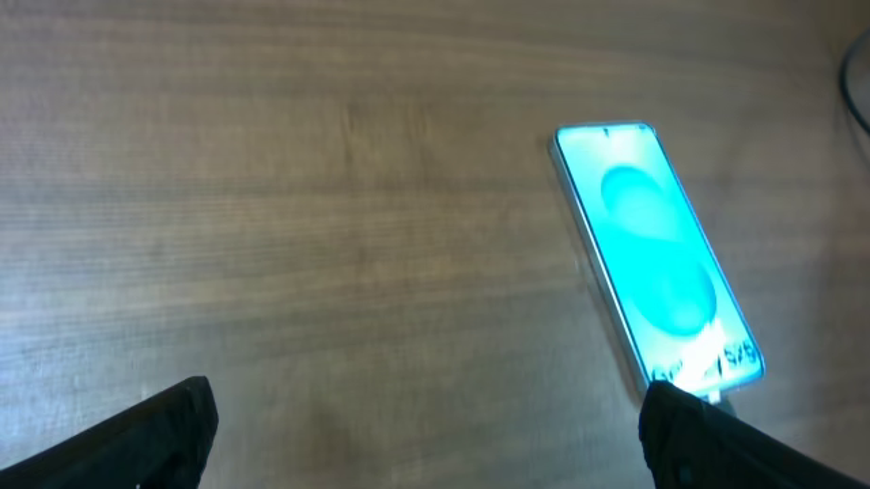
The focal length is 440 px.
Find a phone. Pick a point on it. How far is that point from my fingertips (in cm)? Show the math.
Where the fingertips would meet: at (431, 401), depth ≈ 9.5 cm
Phone: at (674, 310), depth ≈ 21.1 cm
Forward = object depth - fingertip depth = 21.1 - 9.5 = 11.6 cm
Right of the fingertips ≈ 11.6 cm
Down from the fingertips ≈ -0.3 cm
Total distance = √(forward² + right² + down²) = √(11.6² + 11.6² + (-0.3)²) = 16.4 cm
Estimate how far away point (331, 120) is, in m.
0.208
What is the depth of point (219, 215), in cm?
17.6
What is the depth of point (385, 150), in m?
0.209
